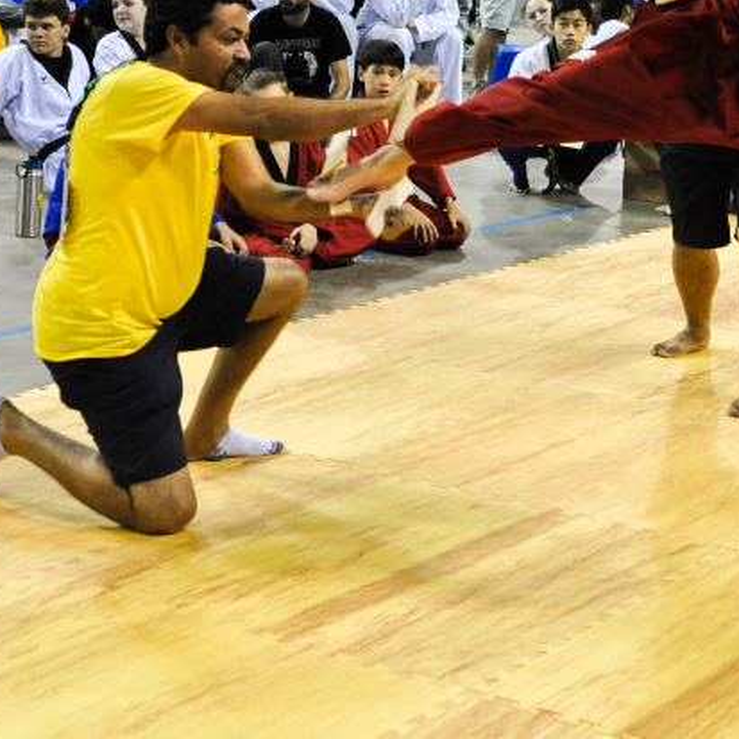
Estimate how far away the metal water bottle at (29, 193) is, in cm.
556.6
